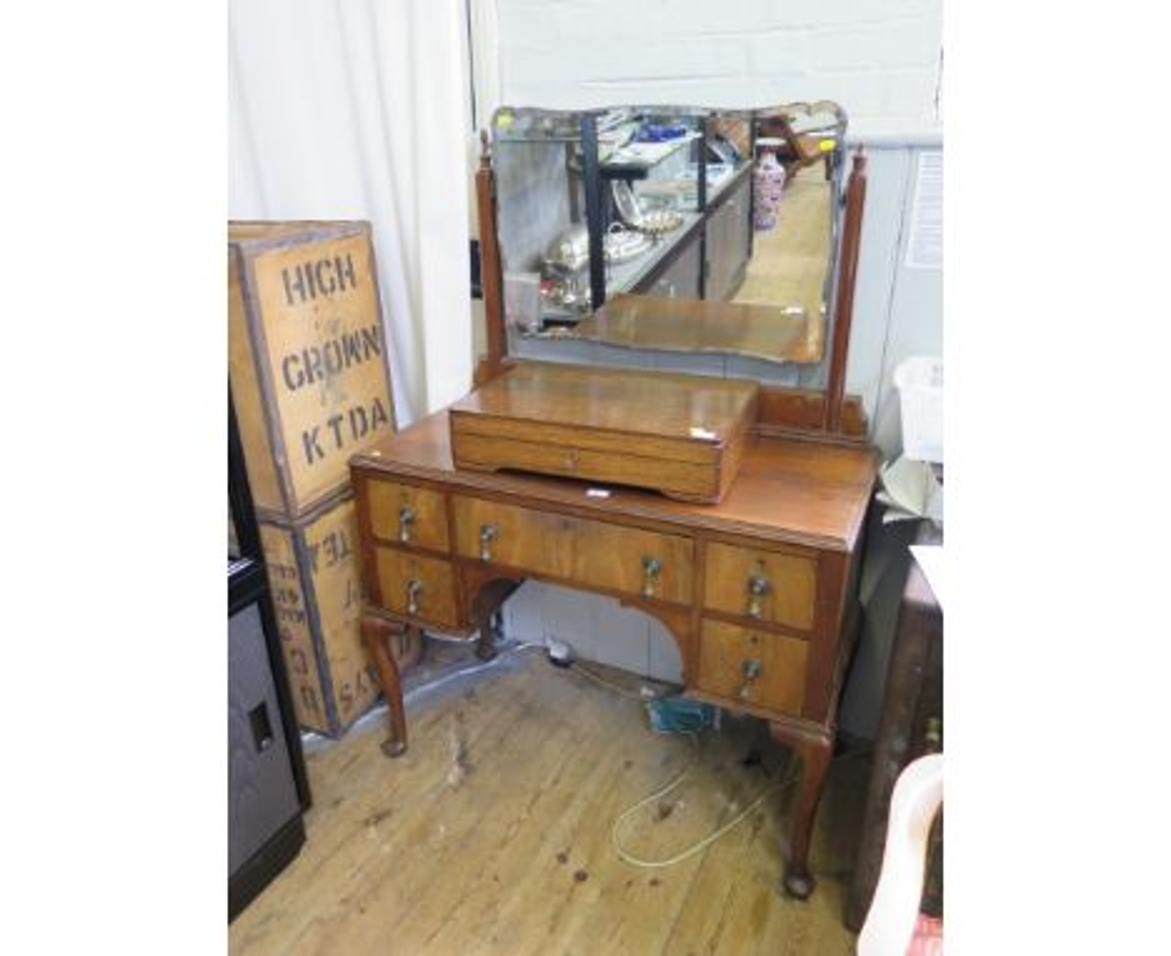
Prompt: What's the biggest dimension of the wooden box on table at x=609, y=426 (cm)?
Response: 57 centimeters

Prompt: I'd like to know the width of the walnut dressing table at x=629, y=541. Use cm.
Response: 99 centimeters

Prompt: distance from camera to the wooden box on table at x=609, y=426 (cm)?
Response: 198 centimeters

